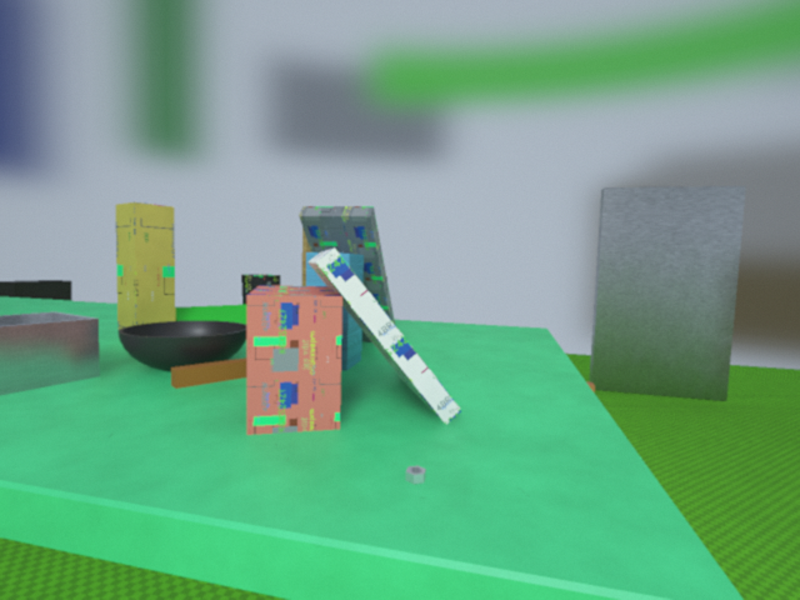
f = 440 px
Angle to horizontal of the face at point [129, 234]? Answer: Approximately 90°.
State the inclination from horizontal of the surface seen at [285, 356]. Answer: Approximately 90°.
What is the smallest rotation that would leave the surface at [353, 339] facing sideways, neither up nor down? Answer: Approximately 0°.
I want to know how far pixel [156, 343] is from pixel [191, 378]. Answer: Approximately 4.8 centimeters.
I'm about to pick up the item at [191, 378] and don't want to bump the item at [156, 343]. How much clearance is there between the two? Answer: Approximately 1.3 centimeters.
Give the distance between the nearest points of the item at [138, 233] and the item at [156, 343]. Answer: Approximately 11.3 centimeters.
